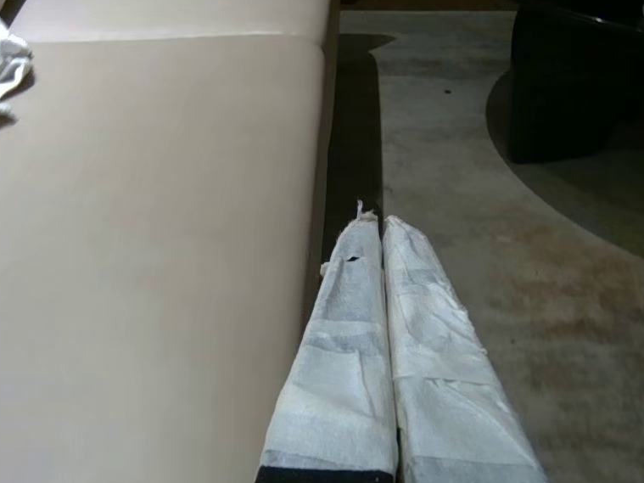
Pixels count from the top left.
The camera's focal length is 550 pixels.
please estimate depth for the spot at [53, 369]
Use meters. 0.374 m
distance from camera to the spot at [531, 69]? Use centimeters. 111.0 cm
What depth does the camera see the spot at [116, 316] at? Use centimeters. 40.7 cm
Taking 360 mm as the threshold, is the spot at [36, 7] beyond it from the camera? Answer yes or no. Yes
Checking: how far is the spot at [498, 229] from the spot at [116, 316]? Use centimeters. 87.9 cm
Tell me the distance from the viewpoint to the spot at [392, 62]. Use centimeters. 168.9 cm
